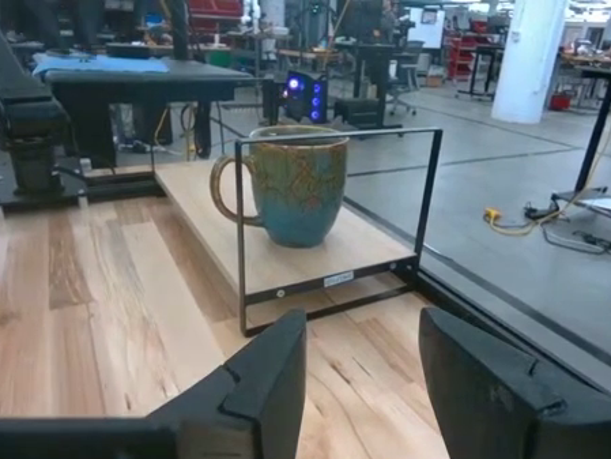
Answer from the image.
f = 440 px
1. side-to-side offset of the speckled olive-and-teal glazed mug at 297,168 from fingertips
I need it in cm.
Estimate: 3.4 centimeters to the left.
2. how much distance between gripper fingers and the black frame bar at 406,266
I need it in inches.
roughly 15.3 inches
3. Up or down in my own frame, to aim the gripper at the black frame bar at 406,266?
Shift down.
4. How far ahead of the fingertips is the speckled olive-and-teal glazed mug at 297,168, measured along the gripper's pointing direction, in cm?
Approx. 32.3 centimeters.
